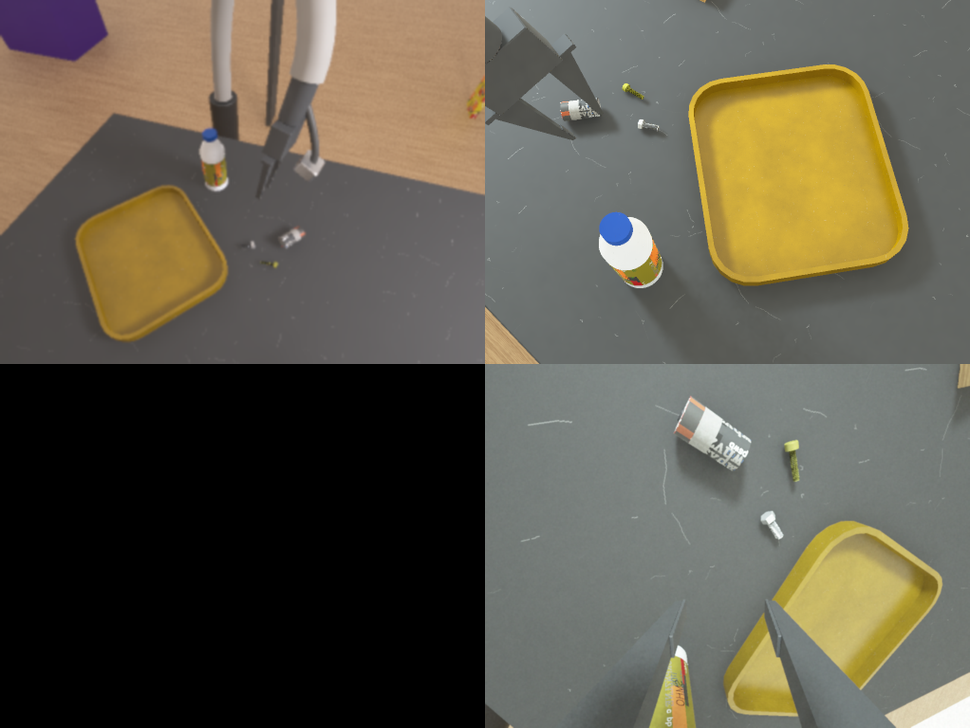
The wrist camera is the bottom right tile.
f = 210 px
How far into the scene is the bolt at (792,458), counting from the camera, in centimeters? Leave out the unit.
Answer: 18.5
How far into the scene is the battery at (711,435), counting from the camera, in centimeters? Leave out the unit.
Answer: 14.4
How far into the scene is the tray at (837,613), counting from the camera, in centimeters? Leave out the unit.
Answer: 29.2
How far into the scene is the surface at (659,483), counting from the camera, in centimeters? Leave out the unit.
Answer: 17.0
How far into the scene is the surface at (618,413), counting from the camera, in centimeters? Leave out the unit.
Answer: 14.6
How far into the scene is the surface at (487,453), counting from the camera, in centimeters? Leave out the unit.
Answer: 13.6
